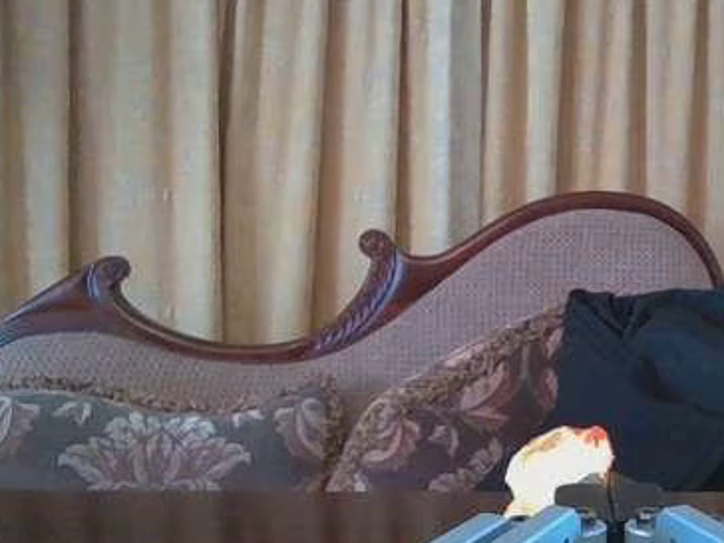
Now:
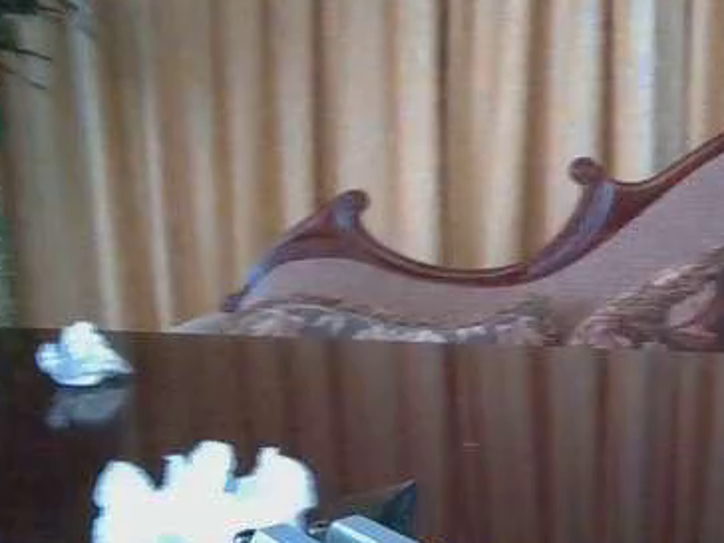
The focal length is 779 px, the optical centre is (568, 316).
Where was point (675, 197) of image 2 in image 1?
[468, 273]
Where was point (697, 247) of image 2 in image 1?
[490, 326]
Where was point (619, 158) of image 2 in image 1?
[413, 228]
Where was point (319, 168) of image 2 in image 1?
[73, 224]
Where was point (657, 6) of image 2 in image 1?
[453, 76]
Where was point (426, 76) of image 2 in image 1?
[204, 131]
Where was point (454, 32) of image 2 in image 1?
[237, 86]
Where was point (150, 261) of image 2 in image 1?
out of view
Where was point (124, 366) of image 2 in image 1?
out of view
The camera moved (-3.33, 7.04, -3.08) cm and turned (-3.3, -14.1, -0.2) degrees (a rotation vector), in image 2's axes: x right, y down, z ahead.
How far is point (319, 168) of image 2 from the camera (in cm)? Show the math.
Same point in image 1: (73, 224)
Lens distortion: small
Corrected for the turn = (73, 224) rotated by (3.3, 14.1, 0.2) degrees = (308, 190)
Disparity in y = 190 - 168 = 22 px
Pixels from centre = 190 - 316 = -126 px
Depth = (focal length * move down - pixels from centre * move ahead) / disparity = (779 * 7.04 - (-126) * (-3.08)) / 22 = (5484.16 - 388.08) / 22 = 5096.08 / 22 = 231.6 cm
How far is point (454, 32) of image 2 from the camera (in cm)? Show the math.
Same point in image 1: (237, 86)
Lens distortion: small
Corrected for the turn = (237, 86) rotated by (3.3, 14.1, 0.2) degrees = (443, 53)
Disparity in y = 53 - 32 = 21 px
Pixels from centre = 53 - 316 = -263 px
Depth = (focal length * move down - pixels from centre * move ahead) / disparity = (779 * 7.04 - (-263) * (-3.08)) / 21 = (5484.16 - 810.04) / 21 = 4674.12 / 21 = 222.6 cm
